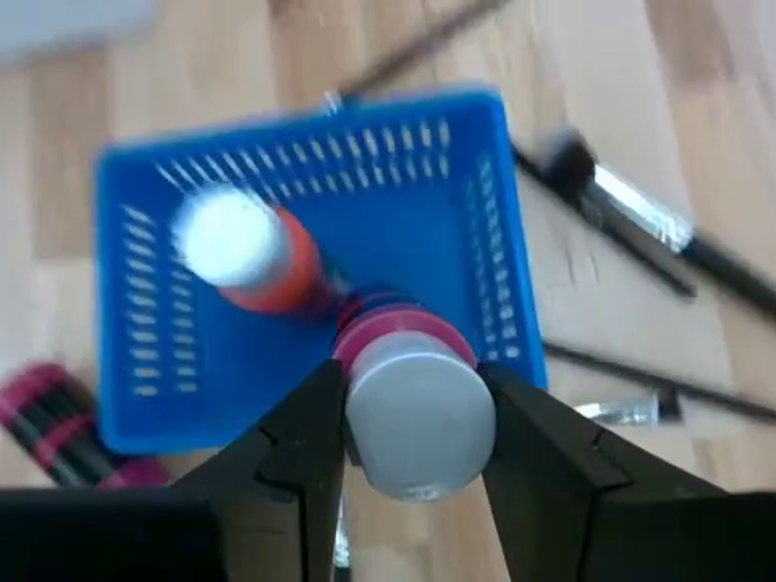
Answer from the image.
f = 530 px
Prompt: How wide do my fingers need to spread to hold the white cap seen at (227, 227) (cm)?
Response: 3.1

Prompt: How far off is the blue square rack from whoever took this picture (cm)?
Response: 22.5

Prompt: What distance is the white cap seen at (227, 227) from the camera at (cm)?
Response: 14.1

